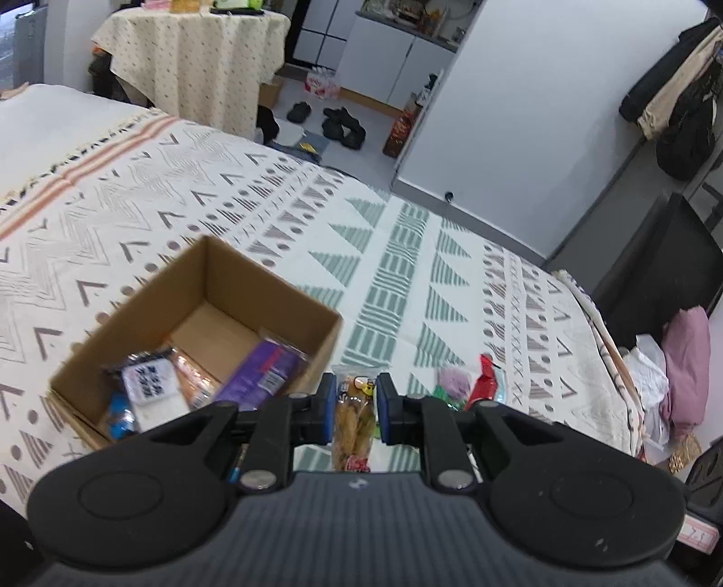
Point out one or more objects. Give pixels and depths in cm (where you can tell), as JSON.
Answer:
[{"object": "floor", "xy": [360, 160], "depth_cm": 173.2}, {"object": "cloth-covered table", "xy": [194, 59], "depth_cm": 62.0}, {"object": "bedspread", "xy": [407, 253], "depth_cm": 54.9}, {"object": "pink pillow", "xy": [685, 361]}, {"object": "open cardboard box", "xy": [271, 289], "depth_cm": 29.6}]

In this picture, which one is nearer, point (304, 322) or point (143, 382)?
point (143, 382)

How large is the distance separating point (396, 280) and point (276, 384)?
271mm

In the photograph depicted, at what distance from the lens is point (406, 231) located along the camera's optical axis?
0.585 metres

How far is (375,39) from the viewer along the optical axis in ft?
6.607

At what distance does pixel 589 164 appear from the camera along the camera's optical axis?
3.993 feet

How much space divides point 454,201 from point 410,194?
9.10 inches

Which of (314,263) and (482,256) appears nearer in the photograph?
(314,263)

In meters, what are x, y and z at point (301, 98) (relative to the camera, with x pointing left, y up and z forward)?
(0.405, 1.476, 2.113)

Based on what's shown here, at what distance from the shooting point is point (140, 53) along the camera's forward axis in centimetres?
55.4

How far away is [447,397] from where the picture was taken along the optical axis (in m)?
0.358

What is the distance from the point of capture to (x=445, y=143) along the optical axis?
1402 millimetres

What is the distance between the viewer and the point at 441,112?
4.270ft

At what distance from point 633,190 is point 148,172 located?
5.612ft

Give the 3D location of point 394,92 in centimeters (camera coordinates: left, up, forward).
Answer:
(-30.0, 165.9, 230.7)

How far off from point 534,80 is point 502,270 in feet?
3.604

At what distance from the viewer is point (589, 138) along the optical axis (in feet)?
3.726
